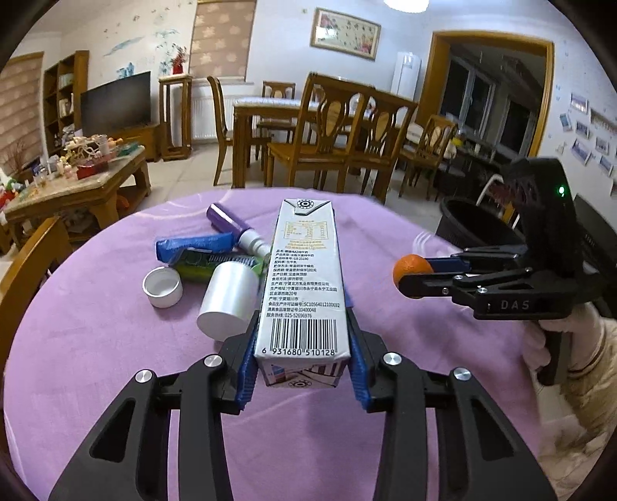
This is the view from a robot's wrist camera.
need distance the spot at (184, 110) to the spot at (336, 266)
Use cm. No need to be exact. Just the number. 321
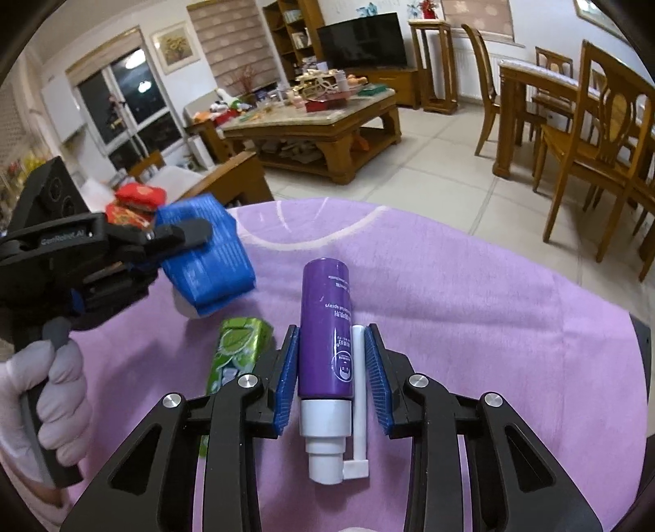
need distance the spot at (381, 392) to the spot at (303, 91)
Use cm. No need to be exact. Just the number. 206
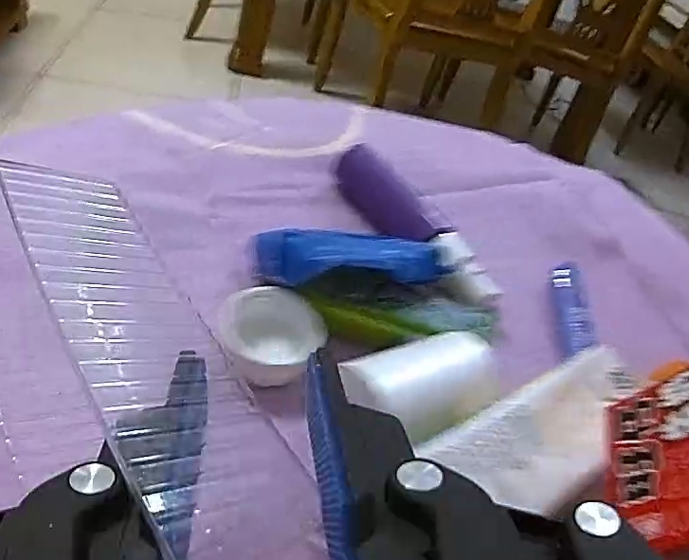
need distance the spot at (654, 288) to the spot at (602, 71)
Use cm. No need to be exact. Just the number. 162
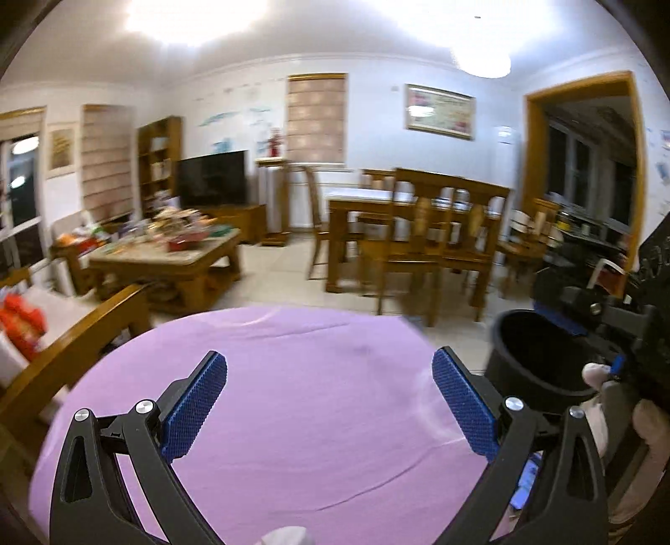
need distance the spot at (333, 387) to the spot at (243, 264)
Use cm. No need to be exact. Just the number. 253
